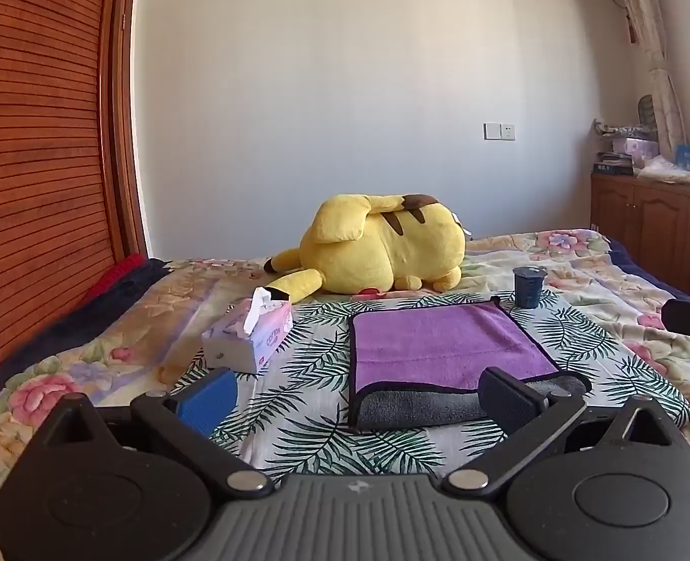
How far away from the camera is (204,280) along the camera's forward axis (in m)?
0.922

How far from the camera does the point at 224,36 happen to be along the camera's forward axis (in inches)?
61.46

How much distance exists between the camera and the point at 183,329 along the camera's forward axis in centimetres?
67.4

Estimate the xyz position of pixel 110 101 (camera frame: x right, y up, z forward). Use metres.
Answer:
(-0.636, 0.479, 0.782)

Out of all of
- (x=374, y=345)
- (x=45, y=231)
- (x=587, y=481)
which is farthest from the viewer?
(x=45, y=231)

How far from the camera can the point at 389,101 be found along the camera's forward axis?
1.665m

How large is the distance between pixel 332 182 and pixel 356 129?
0.284 metres

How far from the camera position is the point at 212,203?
183.6 cm

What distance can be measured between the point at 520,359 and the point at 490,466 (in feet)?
1.531

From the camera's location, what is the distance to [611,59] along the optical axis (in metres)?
1.483

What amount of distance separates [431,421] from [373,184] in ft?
5.102

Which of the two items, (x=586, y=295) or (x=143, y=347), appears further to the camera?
(x=586, y=295)

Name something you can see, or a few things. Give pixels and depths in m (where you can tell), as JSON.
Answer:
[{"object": "dark blue cup", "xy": [526, 287], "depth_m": 0.638}, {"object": "leaf-print cloth", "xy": [306, 353], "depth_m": 0.558}, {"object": "wooden headboard", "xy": [28, 160]}, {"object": "purple towel", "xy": [442, 345], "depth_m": 0.539}, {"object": "yellow plush toy", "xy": [382, 250], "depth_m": 0.828}, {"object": "tissue box", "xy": [251, 337], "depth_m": 0.496}]

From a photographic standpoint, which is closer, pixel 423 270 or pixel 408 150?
pixel 423 270

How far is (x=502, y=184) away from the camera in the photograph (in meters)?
1.767

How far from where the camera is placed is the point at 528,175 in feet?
5.721

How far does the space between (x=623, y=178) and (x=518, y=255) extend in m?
1.026

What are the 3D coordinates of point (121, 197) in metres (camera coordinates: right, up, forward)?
(-0.606, 0.224, 0.870)
